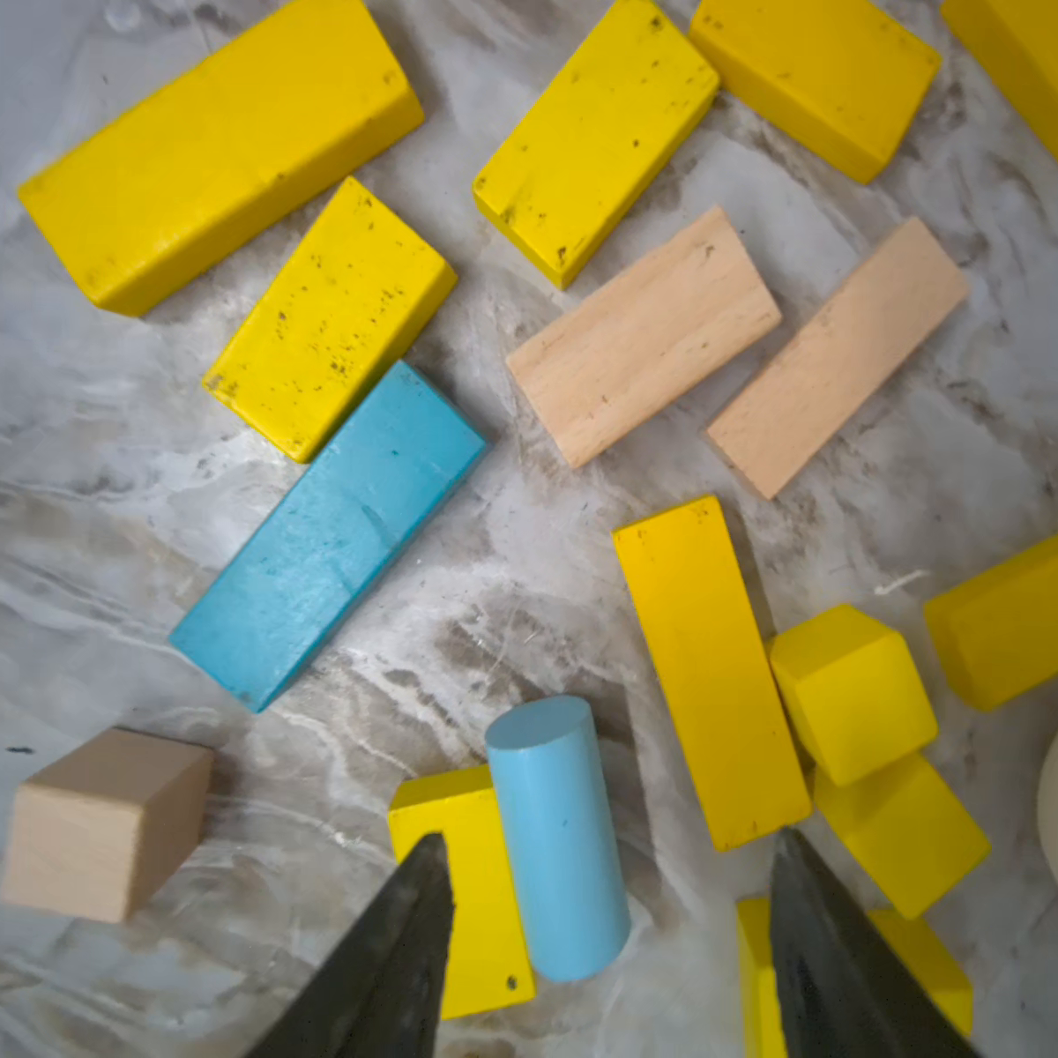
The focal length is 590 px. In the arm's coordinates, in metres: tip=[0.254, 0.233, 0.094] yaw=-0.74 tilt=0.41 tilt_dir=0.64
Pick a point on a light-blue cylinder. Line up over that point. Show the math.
Light-blue cylinder: pixel (556, 833)
Going straight down, the gripper lands at: (596, 712)
Offset right in the image ≈ -0.010 m
Offset up in the image ≈ -0.024 m
Image right, in the arm's axes = (cos(yaw), sin(yaw)) = (cos(-0.74), sin(-0.74)) = (0.738, -0.674)
Image up, in the arm's axes = (-sin(yaw), cos(yaw)) = (0.674, 0.738)
Move = offset right × image right + offset up × image up = -0.010 × (0.738, -0.674) + (-0.024) × (0.674, 0.738) = (-0.024, -0.011) m
Goal = tip + move = (0.254, 0.233) + (-0.024, -0.011) = (0.230, 0.222) m
Distance to move = √((-0.024)² + (-0.011)²) = 0.026 m
Already lined up (within 0.02 m)? 0.026 ≥ 0.02, so no
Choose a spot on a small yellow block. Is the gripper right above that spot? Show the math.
Small yellow block: pixel (480, 915)
Going straight down, the gripper lands at: (596, 712)
Offset right in the image ≈ -0.031 m
Offset up in the image ≈ -0.053 m
Image right, in the arm's axes = (cos(yaw), sin(yaw)) = (cos(-0.74), sin(-0.74)) = (0.738, -0.674)
Image up, in the arm's axes = (-sin(yaw), cos(yaw)) = (0.674, 0.738)
Move = offset right × image right + offset up × image up = -0.031 × (0.738, -0.674) + (-0.053) × (0.674, 0.738) = (-0.059, -0.018) m
Goal = tip + move = (0.254, 0.233) + (-0.059, -0.018) = (0.195, 0.215) m
Distance to move = √((-0.059)² + (-0.018)²) = 0.062 m
Lined up (within 0.02 m)? 0.062 ≥ 0.02, so no
